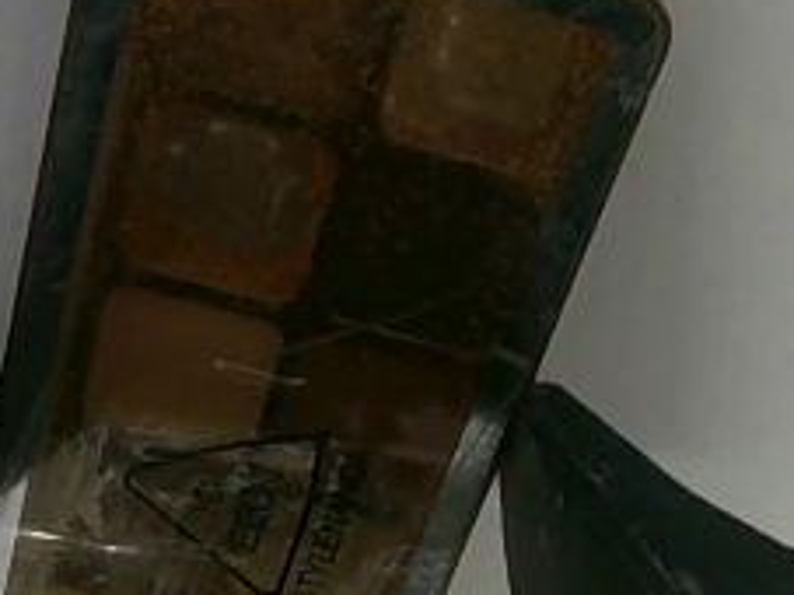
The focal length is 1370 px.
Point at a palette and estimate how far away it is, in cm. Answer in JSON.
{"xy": [348, 99], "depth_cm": 12.1}
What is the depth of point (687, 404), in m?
0.145
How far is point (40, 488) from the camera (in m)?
0.141
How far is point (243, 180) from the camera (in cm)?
12.5
